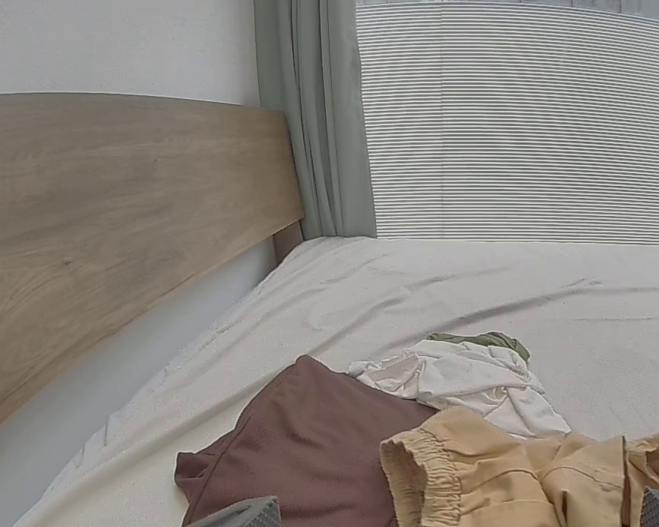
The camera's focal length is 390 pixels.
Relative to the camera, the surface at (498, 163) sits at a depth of 1.36 m.
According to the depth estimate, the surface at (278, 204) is 1.31 m from the camera.
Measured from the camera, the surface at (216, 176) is 0.99 m away.
